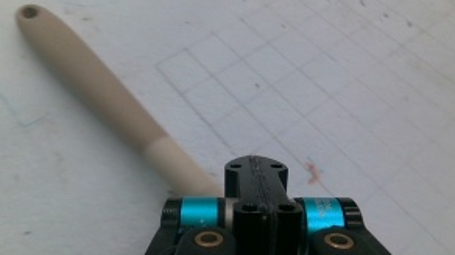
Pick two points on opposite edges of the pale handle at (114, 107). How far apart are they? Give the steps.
True size: about 1.7 cm
Edges: (104, 118), (129, 93)
Apparent size = sqrt((129 - 104)^2 + (118 - 93)^2) = 35 px
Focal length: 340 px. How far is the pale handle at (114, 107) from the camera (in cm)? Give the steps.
Distance from the camera = focal length * true size / apparent size = 340 * 1.7 / 35 = 16.5 cm
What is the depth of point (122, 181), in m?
0.146
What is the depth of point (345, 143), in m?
0.158
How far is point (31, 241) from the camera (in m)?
0.133
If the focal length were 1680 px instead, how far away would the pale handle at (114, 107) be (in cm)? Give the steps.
Distance from the camera = focal length * true size / apparent size = 1680 * 1.7 / 35 = 81.6 cm
